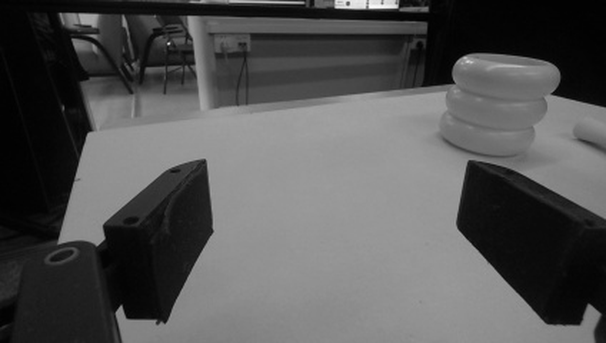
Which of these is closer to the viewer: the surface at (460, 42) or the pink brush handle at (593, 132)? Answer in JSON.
{"result": "pink brush handle at (593, 132)"}
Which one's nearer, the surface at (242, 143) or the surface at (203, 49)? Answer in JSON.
{"result": "surface at (242, 143)"}
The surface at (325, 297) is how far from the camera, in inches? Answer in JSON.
{"result_in": 6.8}
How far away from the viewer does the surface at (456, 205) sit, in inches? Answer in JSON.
{"result_in": 10.3}
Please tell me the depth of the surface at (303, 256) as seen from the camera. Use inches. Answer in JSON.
{"result_in": 8.0}
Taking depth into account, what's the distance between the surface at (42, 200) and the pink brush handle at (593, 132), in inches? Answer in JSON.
{"result_in": 60.4}
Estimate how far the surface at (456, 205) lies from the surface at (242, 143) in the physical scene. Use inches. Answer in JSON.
{"result_in": 8.9}
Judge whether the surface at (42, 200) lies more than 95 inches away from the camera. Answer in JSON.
{"result": false}
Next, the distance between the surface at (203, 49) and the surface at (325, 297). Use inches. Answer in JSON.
{"result_in": 63.5}
